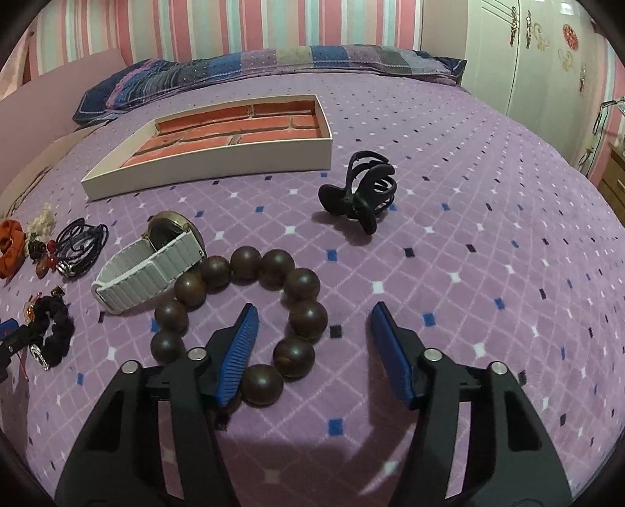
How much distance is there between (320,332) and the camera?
109mm

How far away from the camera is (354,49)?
0.859 metres

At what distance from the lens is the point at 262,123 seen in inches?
13.76

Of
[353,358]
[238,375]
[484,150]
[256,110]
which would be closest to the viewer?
[238,375]

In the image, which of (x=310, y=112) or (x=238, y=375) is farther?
(x=310, y=112)

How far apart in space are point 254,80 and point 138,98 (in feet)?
2.279

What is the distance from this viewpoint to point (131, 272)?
0.107 m

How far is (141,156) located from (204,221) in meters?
0.260

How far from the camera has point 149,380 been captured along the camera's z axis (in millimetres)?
61

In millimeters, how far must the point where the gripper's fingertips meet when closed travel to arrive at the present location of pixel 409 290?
57

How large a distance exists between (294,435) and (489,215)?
0.226m

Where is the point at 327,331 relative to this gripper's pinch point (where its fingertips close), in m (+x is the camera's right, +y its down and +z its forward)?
(0.006, 0.006, -0.012)

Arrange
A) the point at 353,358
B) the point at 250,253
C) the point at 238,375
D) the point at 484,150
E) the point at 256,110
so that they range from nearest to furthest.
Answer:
the point at 238,375 → the point at 353,358 → the point at 250,253 → the point at 484,150 → the point at 256,110

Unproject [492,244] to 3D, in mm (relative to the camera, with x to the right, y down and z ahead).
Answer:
(144, -3, 153)

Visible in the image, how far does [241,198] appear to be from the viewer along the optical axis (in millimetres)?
200

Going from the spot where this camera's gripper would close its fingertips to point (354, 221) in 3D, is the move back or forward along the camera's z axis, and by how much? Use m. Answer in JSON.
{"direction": "forward", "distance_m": 0.046}

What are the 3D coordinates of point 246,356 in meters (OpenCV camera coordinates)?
(-0.029, 0.048, 0.097)

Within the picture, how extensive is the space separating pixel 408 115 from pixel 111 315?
0.526 m

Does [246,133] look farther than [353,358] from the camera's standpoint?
Yes

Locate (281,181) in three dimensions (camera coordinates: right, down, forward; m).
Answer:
(-0.028, -0.061, 0.217)

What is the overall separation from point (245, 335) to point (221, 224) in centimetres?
10.5

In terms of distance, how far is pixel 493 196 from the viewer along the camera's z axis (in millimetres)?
201

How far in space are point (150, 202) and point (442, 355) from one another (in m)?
0.266

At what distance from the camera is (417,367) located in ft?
0.235

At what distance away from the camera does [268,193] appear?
20.3cm

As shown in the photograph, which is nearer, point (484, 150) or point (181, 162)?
point (181, 162)

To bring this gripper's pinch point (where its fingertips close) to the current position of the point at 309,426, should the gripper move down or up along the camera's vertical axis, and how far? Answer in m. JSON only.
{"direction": "down", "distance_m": 0.042}
